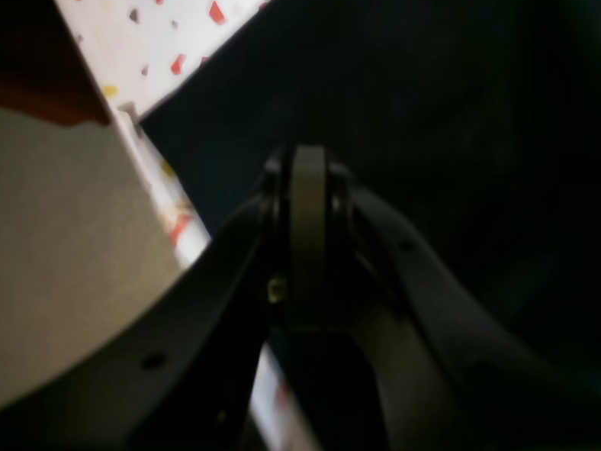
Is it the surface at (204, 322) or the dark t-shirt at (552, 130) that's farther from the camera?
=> the dark t-shirt at (552, 130)
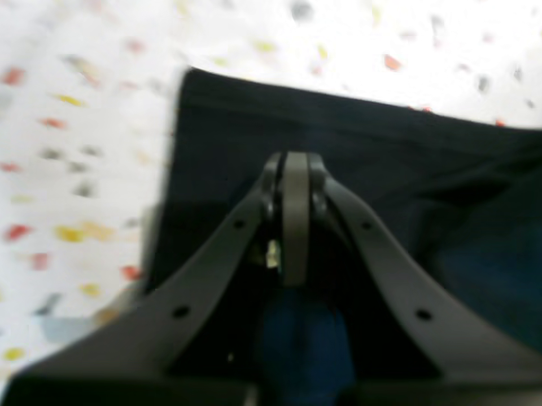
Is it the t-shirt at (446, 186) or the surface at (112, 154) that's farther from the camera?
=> the surface at (112, 154)
